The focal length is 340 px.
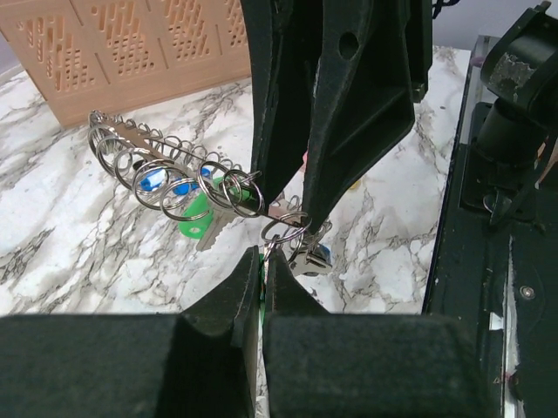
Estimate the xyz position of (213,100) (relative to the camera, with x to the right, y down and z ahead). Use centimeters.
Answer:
(-10.2, -16.7, 50.6)

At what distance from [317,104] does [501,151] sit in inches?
12.86

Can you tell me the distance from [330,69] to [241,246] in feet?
0.770

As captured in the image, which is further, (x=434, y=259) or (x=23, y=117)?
(x=23, y=117)

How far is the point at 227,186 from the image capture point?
0.154 metres

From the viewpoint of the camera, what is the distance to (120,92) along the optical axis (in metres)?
0.473

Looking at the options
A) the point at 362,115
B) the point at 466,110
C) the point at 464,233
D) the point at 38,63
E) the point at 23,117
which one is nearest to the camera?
the point at 362,115

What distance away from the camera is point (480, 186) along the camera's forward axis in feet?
1.216

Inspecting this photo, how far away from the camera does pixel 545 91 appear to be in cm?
29.2

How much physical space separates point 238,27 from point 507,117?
0.361 metres

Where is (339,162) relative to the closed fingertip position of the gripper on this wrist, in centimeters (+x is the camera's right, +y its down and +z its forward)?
(3.3, -4.2, 0.9)

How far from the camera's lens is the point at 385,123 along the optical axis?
0.170m

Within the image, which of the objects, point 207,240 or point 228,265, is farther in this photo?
point 228,265

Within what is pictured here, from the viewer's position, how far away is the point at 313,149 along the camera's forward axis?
0.146 m

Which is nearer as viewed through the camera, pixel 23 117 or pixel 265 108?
pixel 265 108

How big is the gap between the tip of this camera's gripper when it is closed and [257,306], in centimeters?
3.8

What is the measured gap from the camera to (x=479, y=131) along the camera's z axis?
0.431 m

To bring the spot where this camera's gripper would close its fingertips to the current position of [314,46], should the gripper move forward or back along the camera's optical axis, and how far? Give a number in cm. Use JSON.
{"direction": "forward", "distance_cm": 1.9}

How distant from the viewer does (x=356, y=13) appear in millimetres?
120

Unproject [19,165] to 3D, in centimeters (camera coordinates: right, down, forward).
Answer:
(-33.5, -6.2, 43.1)

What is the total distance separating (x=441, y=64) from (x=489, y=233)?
0.337m

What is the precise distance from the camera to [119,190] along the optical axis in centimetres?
39.7

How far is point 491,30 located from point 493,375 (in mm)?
566

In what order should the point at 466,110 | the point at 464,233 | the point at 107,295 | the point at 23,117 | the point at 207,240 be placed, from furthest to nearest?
the point at 23,117
the point at 466,110
the point at 464,233
the point at 107,295
the point at 207,240

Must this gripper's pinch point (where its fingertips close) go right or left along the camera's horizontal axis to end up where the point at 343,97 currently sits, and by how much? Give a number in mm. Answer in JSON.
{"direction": "right", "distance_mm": 31}

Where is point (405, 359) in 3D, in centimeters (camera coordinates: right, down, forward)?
(1.1, 1.3, 3.1)

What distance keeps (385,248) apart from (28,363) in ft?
1.077
